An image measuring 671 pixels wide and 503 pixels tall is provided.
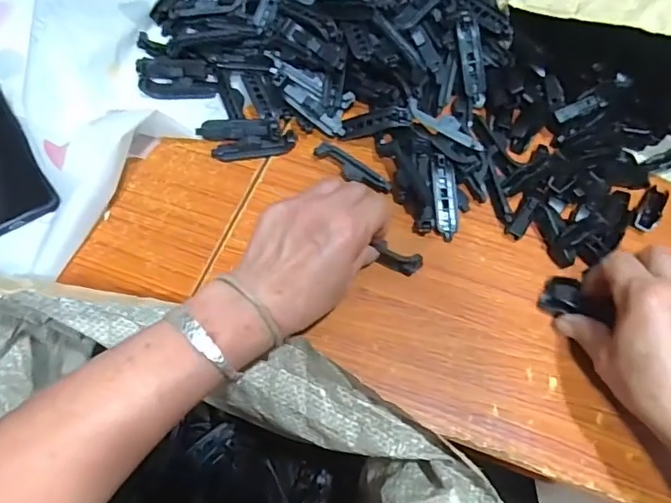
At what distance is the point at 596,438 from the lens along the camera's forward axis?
1.138 ft

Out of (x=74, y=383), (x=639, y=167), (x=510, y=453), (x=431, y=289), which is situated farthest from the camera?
(x=639, y=167)

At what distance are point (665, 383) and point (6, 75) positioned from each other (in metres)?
0.588

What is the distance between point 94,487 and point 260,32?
408 millimetres

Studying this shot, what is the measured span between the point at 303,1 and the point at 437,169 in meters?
0.207

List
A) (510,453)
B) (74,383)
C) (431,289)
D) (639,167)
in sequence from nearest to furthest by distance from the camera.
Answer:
(74,383)
(510,453)
(431,289)
(639,167)

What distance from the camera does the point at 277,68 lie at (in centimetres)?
44.4

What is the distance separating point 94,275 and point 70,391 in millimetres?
151

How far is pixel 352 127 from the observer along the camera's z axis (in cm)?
44.8

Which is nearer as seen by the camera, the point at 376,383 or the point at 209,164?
the point at 376,383

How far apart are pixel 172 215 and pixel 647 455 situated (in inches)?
15.97

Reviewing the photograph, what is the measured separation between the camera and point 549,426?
35.0cm

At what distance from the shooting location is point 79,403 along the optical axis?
273 mm

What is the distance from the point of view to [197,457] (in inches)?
19.69

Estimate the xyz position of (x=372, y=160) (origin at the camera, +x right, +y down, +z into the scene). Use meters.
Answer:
(0.034, -0.083, 0.453)

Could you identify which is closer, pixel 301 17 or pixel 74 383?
pixel 74 383

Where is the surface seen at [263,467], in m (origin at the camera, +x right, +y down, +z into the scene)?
(-0.073, 0.219, 0.510)

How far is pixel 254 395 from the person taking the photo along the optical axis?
0.375m

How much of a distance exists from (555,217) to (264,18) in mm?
329

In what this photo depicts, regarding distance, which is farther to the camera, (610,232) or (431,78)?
(431,78)

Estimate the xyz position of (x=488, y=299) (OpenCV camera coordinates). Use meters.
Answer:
(0.123, 0.039, 0.396)

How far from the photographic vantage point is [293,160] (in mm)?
452

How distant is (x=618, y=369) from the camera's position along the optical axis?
1.002 ft
